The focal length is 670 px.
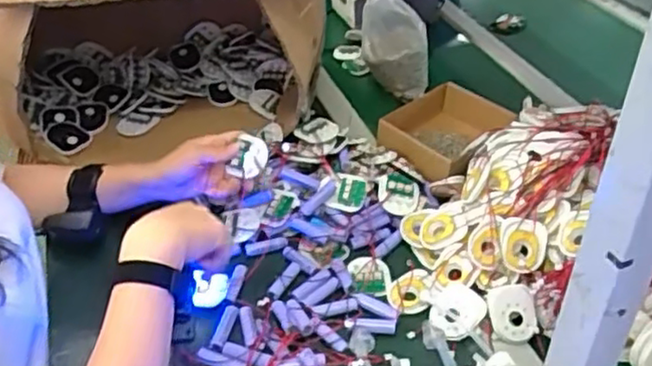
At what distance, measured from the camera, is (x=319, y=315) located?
2.363 ft

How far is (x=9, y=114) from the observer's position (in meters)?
0.857

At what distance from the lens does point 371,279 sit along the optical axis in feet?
2.515

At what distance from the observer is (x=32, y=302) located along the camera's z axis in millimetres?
642

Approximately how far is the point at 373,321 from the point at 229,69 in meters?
0.542

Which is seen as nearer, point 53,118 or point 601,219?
point 601,219

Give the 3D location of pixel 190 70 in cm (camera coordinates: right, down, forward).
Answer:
(-21.9, -18.5, 110.2)

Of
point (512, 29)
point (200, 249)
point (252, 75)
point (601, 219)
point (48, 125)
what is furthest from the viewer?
point (512, 29)

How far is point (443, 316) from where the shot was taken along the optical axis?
71.0 centimetres

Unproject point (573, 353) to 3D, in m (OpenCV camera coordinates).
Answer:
(0.203, 0.139, 0.548)

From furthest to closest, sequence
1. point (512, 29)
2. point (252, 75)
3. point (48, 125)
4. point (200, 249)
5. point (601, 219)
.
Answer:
point (512, 29) > point (252, 75) > point (48, 125) > point (200, 249) > point (601, 219)

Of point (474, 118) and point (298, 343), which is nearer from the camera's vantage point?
point (298, 343)

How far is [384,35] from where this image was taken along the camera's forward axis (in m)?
1.096

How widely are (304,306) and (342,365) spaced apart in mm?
82

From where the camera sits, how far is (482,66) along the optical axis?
130.4 cm

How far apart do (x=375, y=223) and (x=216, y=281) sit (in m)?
0.203

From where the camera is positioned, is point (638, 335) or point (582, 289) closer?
point (582, 289)

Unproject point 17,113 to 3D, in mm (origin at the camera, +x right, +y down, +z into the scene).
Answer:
(-380, -87, 853)

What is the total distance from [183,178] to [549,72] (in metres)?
0.914

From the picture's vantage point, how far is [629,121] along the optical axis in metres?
0.426

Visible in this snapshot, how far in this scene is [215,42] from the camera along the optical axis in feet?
3.733

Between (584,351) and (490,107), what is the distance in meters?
0.545

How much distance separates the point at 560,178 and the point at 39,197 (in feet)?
2.108
